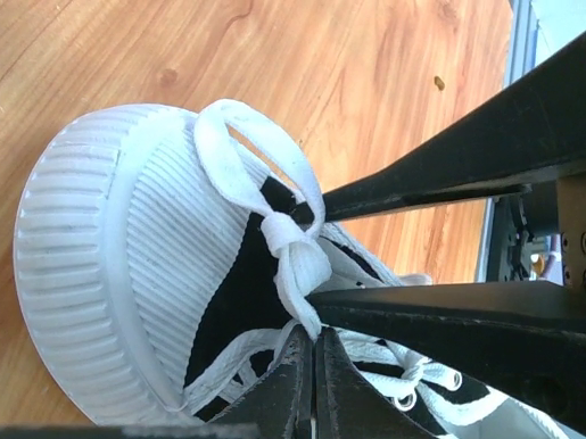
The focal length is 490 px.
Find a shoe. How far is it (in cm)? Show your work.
Pixel: (171, 270)
Edge pixels: (32, 339), (308, 165)
Span in pixels = √((308 - 32)² + (339 - 165)²) = 326 px
True span ≈ 8.2 cm
Depth = focal length · true span / span in pixels = 490 · 8.2 / 326 = 12.3 cm
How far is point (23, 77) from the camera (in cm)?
13.9
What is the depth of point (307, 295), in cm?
13.8
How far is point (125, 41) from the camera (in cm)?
16.5
